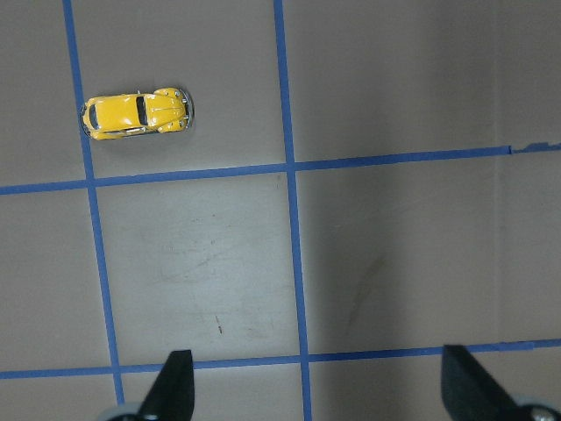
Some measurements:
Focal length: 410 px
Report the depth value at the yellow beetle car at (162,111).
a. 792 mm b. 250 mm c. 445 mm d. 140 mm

c

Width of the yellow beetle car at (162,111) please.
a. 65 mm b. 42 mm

b

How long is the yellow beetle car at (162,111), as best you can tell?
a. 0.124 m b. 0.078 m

a

